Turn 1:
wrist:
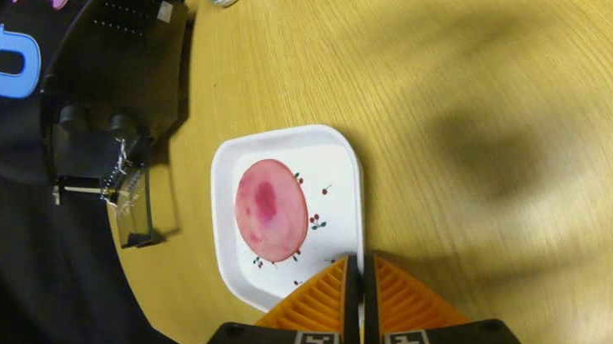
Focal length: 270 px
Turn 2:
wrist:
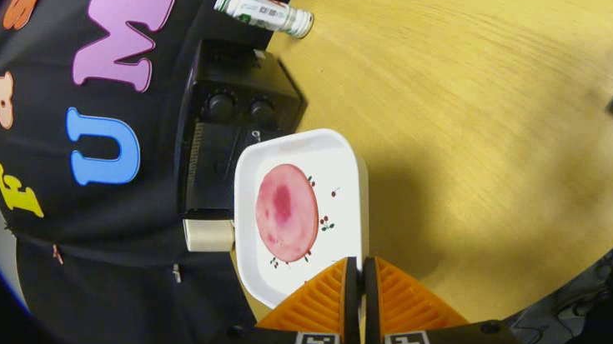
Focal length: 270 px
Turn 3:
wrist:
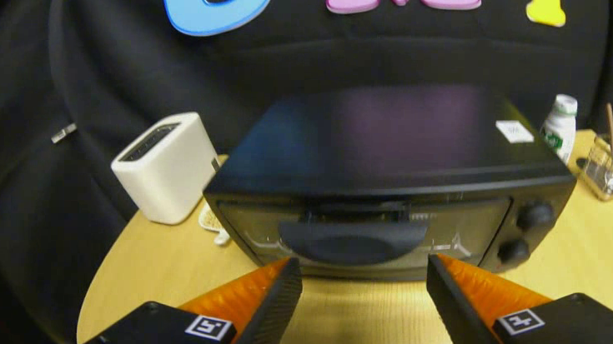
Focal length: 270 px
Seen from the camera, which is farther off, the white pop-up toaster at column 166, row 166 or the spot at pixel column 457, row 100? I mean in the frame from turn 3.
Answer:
My answer is the white pop-up toaster at column 166, row 166.
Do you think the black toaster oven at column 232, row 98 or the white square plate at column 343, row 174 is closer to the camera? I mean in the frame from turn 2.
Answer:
It's the white square plate.
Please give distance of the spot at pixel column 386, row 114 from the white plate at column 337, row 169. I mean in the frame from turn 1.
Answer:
I get 5.1 centimeters.
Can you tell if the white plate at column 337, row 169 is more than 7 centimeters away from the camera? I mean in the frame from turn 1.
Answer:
Yes.
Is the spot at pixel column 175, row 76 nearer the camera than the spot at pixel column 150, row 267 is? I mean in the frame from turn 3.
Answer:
No.
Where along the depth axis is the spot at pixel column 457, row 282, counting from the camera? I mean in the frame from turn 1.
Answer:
About 13.1 centimeters.
